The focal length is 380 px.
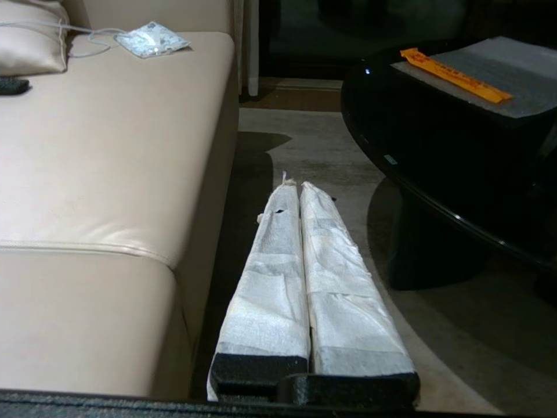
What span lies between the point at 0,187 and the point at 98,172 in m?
0.129

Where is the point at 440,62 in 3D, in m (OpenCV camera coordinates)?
(0.381, -0.347, 0.909)

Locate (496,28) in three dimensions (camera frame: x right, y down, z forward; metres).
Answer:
(0.968, -0.804, 1.714)

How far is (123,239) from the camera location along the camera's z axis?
43.9 centimetres

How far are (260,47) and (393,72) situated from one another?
1109 mm

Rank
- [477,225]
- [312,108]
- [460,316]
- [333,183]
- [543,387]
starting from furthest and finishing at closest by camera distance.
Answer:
[312,108] > [333,183] > [460,316] > [543,387] > [477,225]

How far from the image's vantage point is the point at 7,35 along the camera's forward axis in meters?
0.729

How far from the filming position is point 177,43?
873 millimetres

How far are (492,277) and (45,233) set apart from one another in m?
1.012

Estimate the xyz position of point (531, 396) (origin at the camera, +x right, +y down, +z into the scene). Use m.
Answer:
(0.506, 0.375, 0.763)

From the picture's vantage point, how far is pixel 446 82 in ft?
2.695

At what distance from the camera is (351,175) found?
1306mm

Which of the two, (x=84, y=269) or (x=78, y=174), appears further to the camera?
(x=78, y=174)

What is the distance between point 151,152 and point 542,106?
0.744 meters

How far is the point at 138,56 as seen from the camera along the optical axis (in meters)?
0.832

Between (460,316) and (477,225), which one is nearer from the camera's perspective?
(477,225)

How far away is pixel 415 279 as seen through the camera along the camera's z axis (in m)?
0.901

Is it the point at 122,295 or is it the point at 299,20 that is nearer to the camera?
the point at 122,295

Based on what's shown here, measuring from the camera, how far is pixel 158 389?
1.133ft

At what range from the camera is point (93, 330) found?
346mm

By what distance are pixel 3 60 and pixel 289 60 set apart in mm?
1359

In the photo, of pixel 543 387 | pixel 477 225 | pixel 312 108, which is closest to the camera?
pixel 477 225

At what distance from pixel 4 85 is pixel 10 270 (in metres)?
0.467
